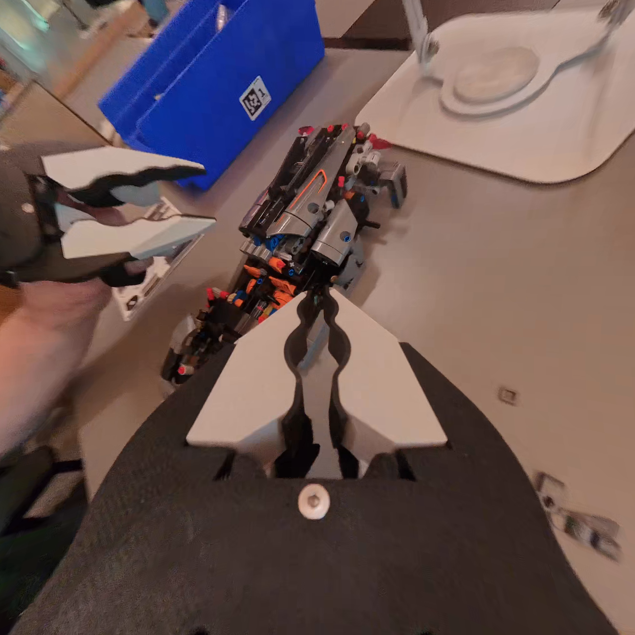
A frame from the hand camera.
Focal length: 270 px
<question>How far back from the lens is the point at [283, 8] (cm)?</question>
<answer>Approximately 31.5 centimetres</answer>
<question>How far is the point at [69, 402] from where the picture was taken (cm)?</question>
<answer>Approximately 33.3 centimetres</answer>
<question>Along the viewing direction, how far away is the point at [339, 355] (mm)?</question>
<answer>Approximately 104 millimetres</answer>
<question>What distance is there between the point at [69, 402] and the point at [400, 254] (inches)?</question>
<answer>Approximately 16.7 inches</answer>
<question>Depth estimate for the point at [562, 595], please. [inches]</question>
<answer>Approximately 1.7 inches</answer>
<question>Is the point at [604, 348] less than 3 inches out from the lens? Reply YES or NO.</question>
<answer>NO</answer>
